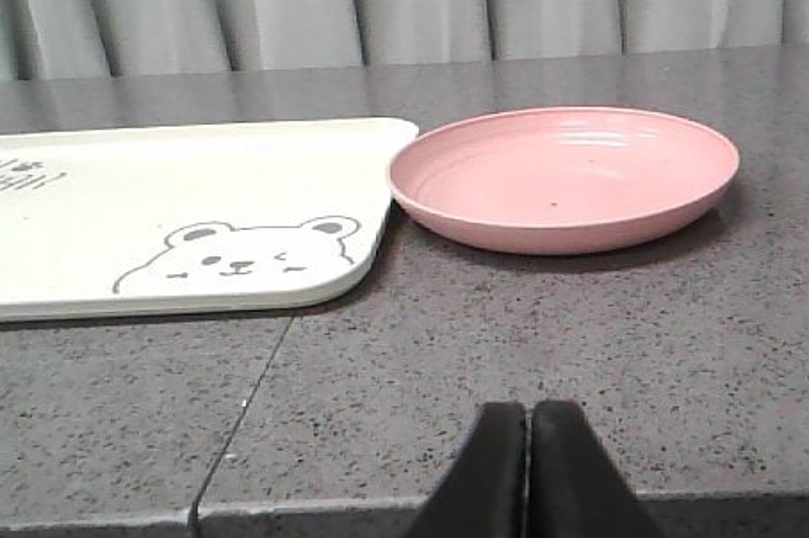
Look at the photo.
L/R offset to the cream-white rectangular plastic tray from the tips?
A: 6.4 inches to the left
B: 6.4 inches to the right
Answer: A
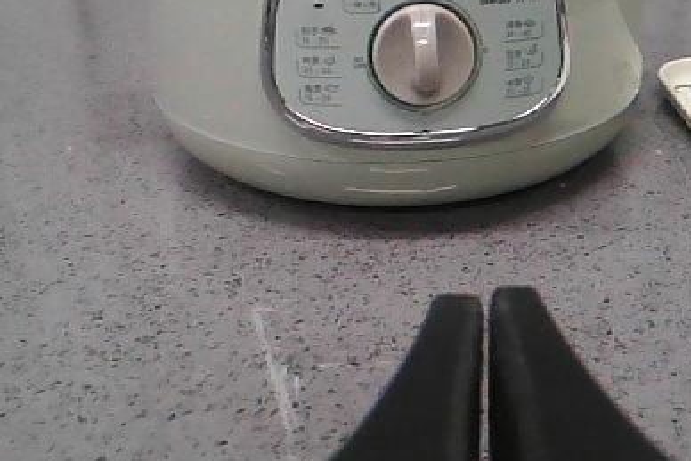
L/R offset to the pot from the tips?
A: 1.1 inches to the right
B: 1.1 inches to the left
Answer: B
